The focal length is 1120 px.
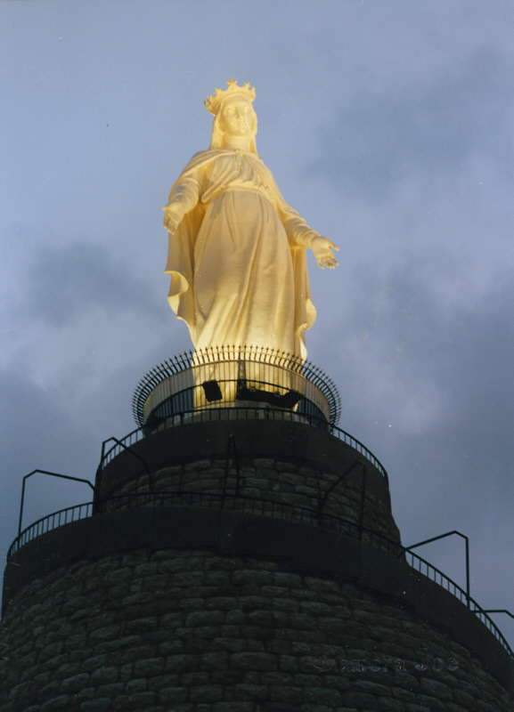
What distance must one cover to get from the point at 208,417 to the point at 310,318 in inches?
172

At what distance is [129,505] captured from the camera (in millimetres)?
18781

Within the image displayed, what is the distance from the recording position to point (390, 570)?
683 inches

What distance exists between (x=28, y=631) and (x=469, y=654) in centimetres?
684

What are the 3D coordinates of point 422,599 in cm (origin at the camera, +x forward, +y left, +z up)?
(1739, -257, -377)

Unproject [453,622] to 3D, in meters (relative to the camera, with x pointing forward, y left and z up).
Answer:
(17.66, -3.09, -4.19)

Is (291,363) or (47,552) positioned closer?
(47,552)

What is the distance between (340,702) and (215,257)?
9964mm

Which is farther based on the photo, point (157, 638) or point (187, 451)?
point (187, 451)

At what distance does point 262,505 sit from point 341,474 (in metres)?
1.98

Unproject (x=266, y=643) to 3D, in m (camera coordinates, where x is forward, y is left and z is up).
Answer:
(15.59, -0.14, -4.00)

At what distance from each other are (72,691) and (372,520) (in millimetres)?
6238

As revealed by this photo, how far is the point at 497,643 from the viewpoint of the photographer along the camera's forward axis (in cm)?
1845

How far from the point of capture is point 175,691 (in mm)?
14992

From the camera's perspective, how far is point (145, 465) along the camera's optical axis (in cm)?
1838

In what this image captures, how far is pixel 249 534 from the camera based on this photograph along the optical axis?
16781 mm

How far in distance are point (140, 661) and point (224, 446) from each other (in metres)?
4.50

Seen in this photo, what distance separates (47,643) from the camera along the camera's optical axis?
1648 cm

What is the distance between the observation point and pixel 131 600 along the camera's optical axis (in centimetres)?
1625

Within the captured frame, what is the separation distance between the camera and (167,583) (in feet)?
53.6
